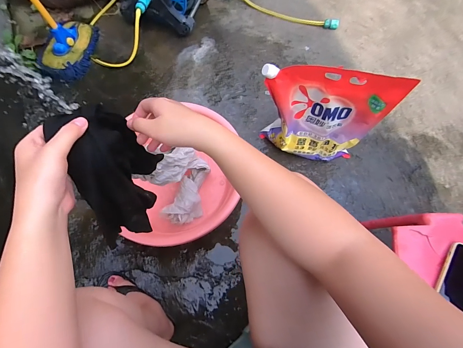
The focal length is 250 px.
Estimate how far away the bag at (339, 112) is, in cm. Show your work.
Endpoints: (261, 68), (419, 83)
Real size ~ 46.7 cm
Apparent size = sqrt((419 - 261)**2 + (83 - 68)**2) = 159 px
Distance = focal length * real size / apparent size = 250 * 46.7 / 159 = 73.4 cm
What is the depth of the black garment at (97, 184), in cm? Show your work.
Endpoints: (77, 109), (151, 231)
Real size ~ 21.6 cm
Apparent size = sqrt((151 - 77)**2 + (231 - 109)**2) = 143 px
Distance = focal length * real size / apparent size = 250 * 21.6 / 143 = 37.8 cm
